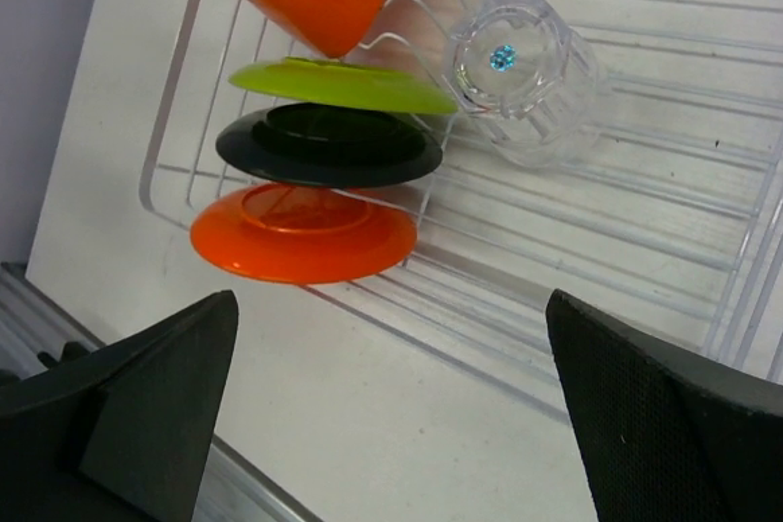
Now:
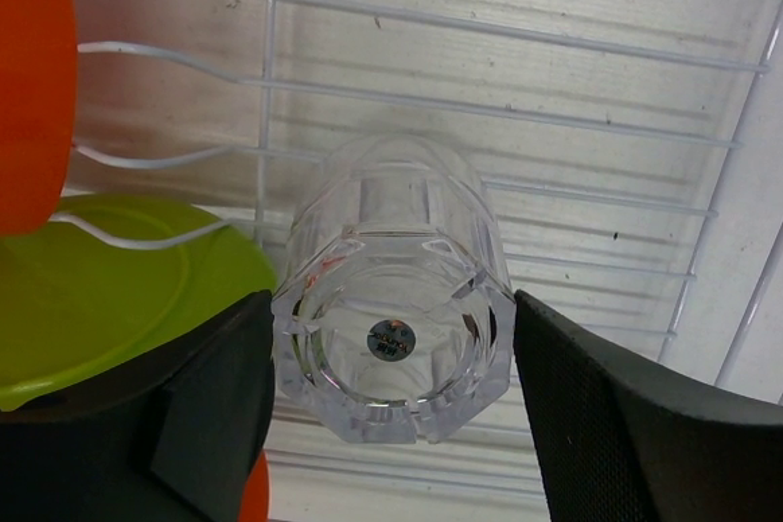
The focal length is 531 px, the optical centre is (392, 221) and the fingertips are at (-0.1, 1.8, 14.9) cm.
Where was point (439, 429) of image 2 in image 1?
[516, 108]
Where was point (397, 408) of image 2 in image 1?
[498, 98]
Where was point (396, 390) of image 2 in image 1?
[500, 90]
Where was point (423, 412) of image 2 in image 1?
[511, 101]
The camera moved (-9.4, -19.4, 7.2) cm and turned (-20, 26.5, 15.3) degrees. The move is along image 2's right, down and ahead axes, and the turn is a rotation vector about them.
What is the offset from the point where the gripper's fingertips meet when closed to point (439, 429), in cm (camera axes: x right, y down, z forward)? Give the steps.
Match in image 1: (516, 108)
Lens distortion: small
Without the rotation = (516, 108) rotated by (20, -26.5, -15.3) degrees = (196, -115)
Parallax in y = -115 - 429 = -544 px
Pixels from centre = -115 - 221 = -336 px
Depth = (focal length * move down - pixels from centre * move ahead) / parallax = (531 * (-19.4) - (-336) * 7.2) / (-544) = (-10301.4 - (-2419.2)) / (-544) = -7882.2 / (-544) = 14.5 cm
Right of the camera = (x - centre x) * depth / focal length = (439 - 392) * 14.5 / 531 = 1.3 cm
Down from the camera = (y - centre y) * depth / focal length = (429 - 221) * 14.5 / 531 = 5.7 cm
From the fingertips = (right, down, depth) - fingertips = (1.3, 5.7, 14.5) - (-0.1, 1.8, 14.9) = (1.4, 3.9, -0.4) cm
Between the fingers? no
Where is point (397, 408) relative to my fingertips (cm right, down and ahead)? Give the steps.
Match in image 1: (498, 98)
Lens distortion: small
Without the rotation = (498, 98) rotated by (20, -26.5, -15.3) degrees = (171, -127)
Parallax in y = -127 - 408 = -535 px
Pixels from centre = -127 - 221 = -348 px
Depth = (focal length * move down - pixels from centre * move ahead) / parallax = (531 * (-19.4) - (-348) * 7.2) / (-535) = (-10301.4 - (-2505.6)) / (-535) = -7795.8 / (-535) = 14.6 cm
Right of the camera = (x - centre x) * depth / focal length = (397 - 392) * 14.6 / 531 = 0.1 cm
Down from the camera = (y - centre y) * depth / focal length = (408 - 221) * 14.6 / 531 = 5.1 cm
From the fingertips = (right, down, depth) - fingertips = (0.1, 5.1, 14.6) - (-0.1, 1.8, 14.9) = (0.2, 3.3, -0.3) cm
Between the fingers? no
